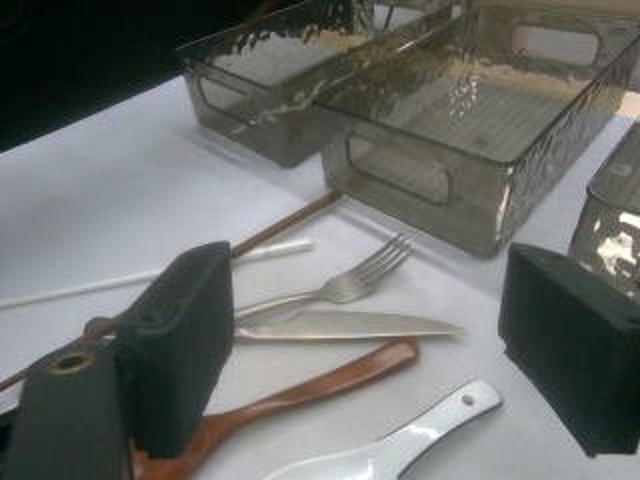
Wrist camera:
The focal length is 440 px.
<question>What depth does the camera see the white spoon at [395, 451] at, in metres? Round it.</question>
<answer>0.19 m or so.</answer>
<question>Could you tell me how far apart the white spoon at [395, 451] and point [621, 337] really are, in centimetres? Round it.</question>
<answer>I get 15 cm.</answer>
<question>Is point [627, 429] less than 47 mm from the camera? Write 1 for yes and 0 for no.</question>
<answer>0</answer>
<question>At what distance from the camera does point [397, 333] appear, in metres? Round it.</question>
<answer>0.25 m from the camera.</answer>
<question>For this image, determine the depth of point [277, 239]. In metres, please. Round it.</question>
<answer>I'd estimate 0.33 m.</answer>
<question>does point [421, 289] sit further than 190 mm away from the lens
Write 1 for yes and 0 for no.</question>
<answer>1</answer>
